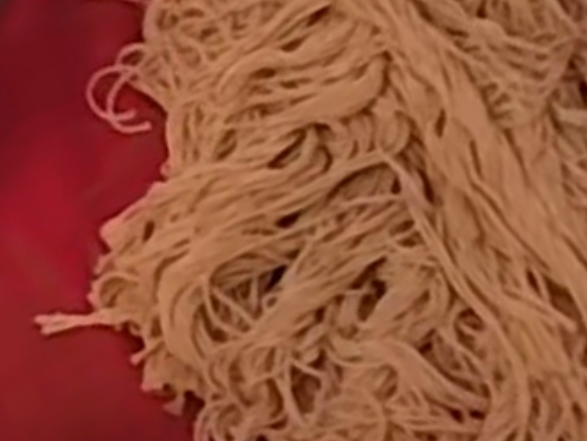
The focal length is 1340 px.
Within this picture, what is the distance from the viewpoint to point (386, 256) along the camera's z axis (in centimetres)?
52.5

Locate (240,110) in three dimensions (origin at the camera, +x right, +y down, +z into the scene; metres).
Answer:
(-0.022, -0.044, 0.545)

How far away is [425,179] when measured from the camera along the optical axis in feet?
1.775

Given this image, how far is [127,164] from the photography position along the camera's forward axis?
60.0 cm

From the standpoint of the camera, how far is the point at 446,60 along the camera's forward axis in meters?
0.528

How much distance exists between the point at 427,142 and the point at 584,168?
0.058m

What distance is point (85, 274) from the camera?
542 millimetres

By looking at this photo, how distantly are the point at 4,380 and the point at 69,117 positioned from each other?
155 mm

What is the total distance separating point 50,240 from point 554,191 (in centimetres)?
20.2

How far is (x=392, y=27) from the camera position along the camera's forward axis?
0.537m

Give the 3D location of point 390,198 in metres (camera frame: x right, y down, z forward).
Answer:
(0.037, -0.008, 0.530)

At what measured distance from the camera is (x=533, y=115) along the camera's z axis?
0.520 metres

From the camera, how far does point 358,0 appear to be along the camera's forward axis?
1.785 ft

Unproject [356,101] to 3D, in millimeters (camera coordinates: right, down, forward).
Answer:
(24, -47, 543)

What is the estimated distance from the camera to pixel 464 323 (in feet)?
1.666

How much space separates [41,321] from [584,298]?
0.205 metres
